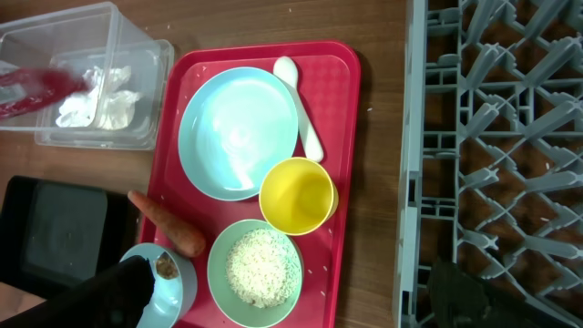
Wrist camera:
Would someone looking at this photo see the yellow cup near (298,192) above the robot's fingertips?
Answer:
Yes
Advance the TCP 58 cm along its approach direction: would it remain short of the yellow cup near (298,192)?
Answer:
No
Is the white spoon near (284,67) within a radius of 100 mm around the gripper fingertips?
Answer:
No
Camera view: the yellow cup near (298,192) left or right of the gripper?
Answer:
Right
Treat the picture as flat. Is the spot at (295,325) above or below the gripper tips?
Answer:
Below
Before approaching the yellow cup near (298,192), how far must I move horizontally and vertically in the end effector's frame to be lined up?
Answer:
Right 1.1 cm and down 11.1 cm
